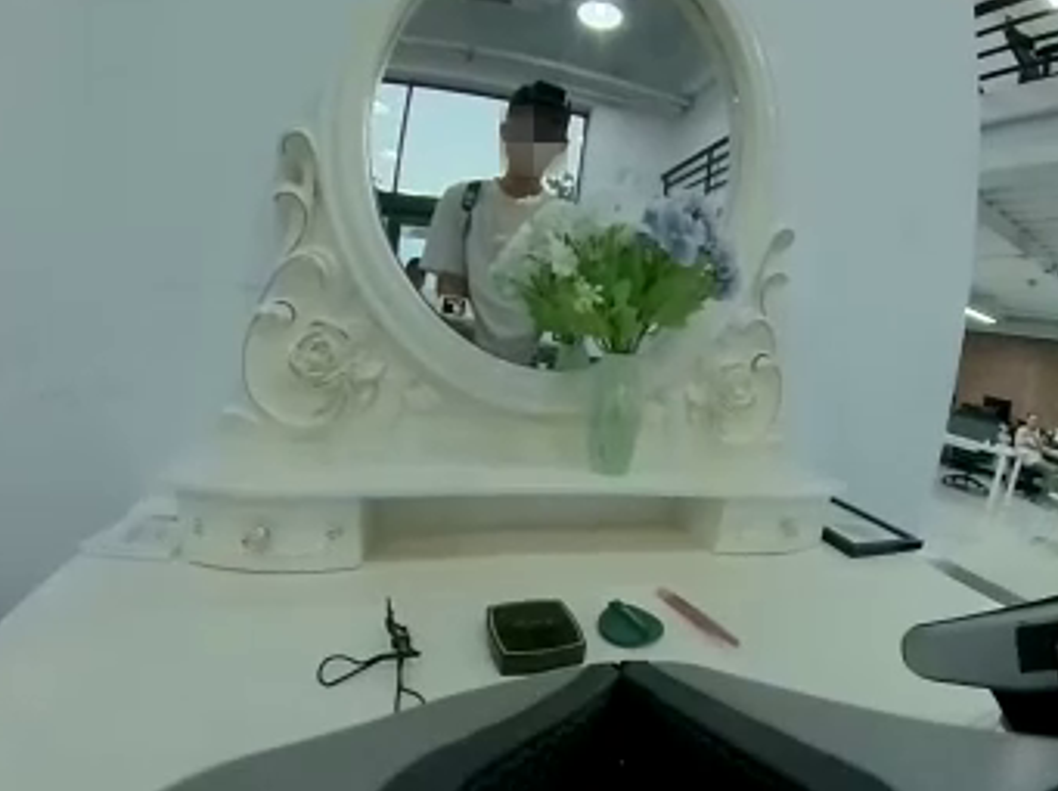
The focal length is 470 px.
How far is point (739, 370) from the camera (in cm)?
60.3
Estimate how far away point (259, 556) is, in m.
0.356
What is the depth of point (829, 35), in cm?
55.7
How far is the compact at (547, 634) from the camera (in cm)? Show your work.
Physical size ≈ 7.0 cm
Edges: (487, 642), (582, 630)
Size in pixels = √((582 - 487)² + (642 - 630)²) = 96 px
Depth = focal length · physical size / size in pixels = 470 · 7.0 / 96 = 34.3 cm
